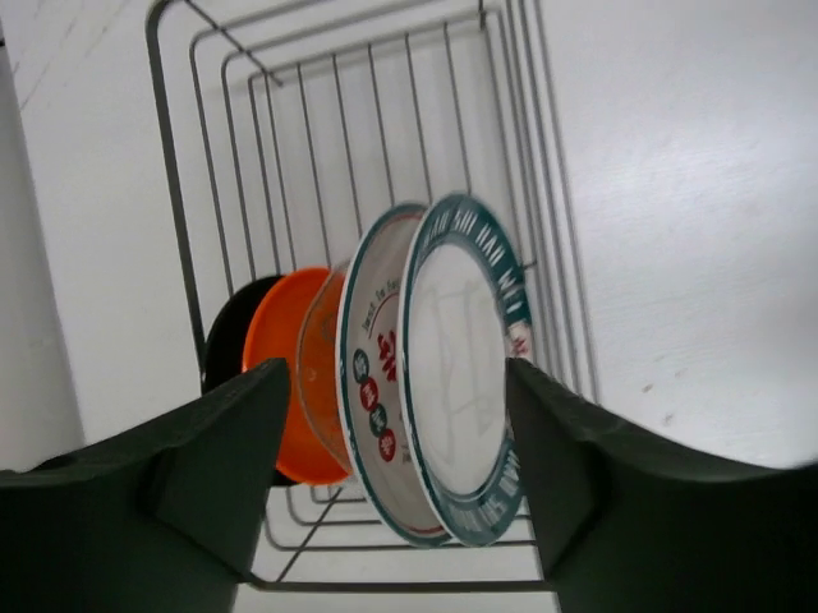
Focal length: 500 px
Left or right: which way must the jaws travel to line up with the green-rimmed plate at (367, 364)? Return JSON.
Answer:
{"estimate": "left"}
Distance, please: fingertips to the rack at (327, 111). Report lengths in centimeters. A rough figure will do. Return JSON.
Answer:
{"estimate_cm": 33}
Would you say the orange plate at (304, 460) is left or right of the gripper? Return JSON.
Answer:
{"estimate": "left"}
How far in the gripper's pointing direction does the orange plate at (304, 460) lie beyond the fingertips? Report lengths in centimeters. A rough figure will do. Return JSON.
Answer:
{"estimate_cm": 5}
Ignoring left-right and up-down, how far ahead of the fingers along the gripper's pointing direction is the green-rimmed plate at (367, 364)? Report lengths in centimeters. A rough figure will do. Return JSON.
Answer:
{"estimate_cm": 5}
